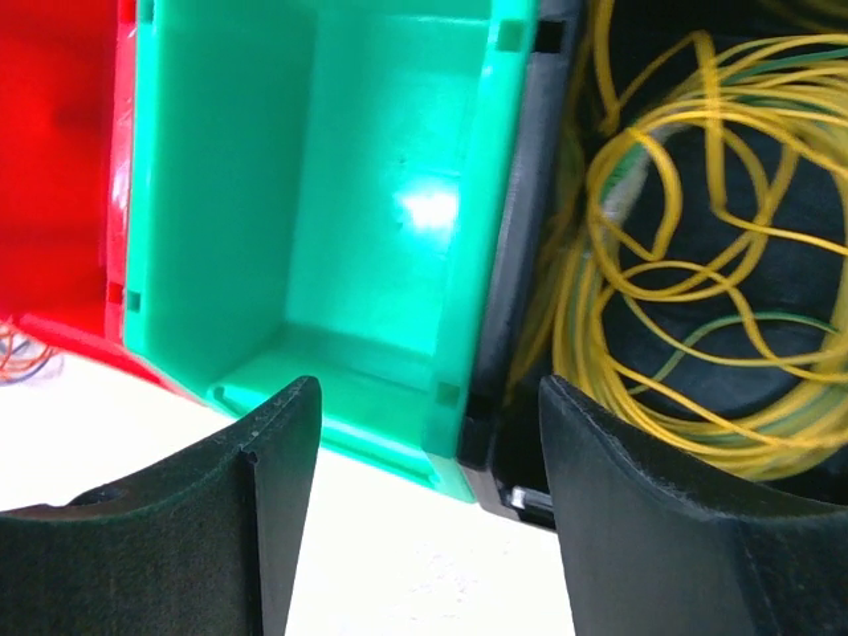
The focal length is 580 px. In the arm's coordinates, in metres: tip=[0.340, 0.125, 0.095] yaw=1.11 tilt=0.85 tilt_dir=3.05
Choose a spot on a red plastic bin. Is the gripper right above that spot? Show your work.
Red plastic bin: pixel (8, 60)
Going straight down, the gripper lands at: (435, 382)
Error right in the picture ≈ -0.206 m
Error up in the picture ≈ 0.118 m
Picture right, in the arm's axes = (cos(yaw), sin(yaw)) = (cos(1.11), sin(1.11)) = (0.445, 0.896)
Picture up, in the arm's axes = (-sin(yaw), cos(yaw)) = (-0.896, 0.445)
Move = error right × picture right + error up × picture up = -0.206 × (0.445, 0.896) + 0.118 × (-0.896, 0.445) = (-0.197, -0.132) m
Goal = tip + move = (0.340, 0.125) + (-0.197, -0.132) = (0.143, -0.007) m
Distance to move = √((-0.197)² + (-0.132)²) = 0.237 m
Lined up (within 0.02 m)? 0.237 ≥ 0.02, so no
